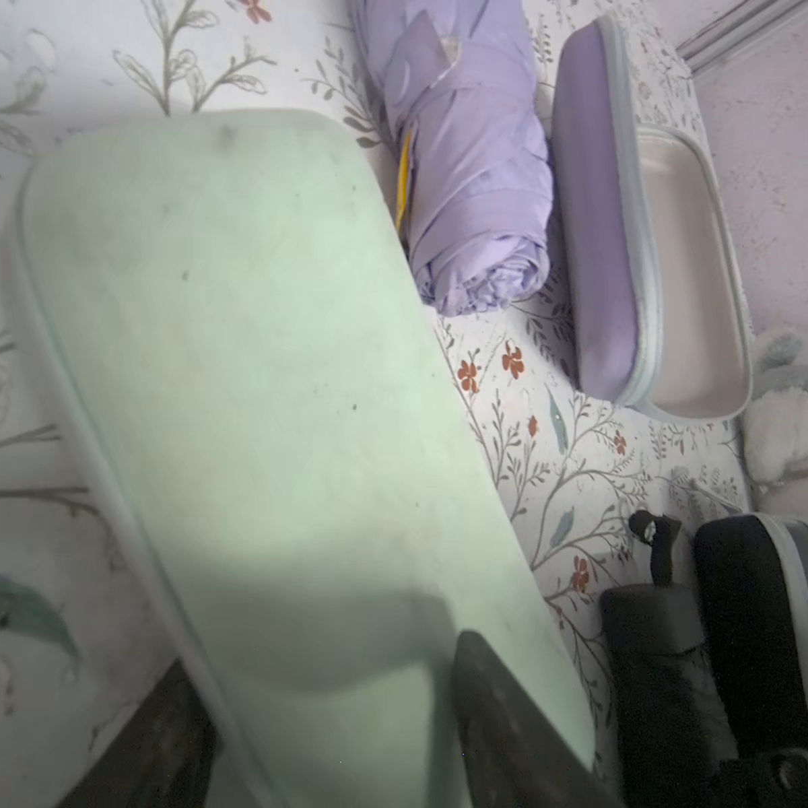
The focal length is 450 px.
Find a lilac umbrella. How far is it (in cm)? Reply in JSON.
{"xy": [447, 52], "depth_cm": 14.5}
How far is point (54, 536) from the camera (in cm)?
8.7
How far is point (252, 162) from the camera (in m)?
0.093
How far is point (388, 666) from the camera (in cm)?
8.8
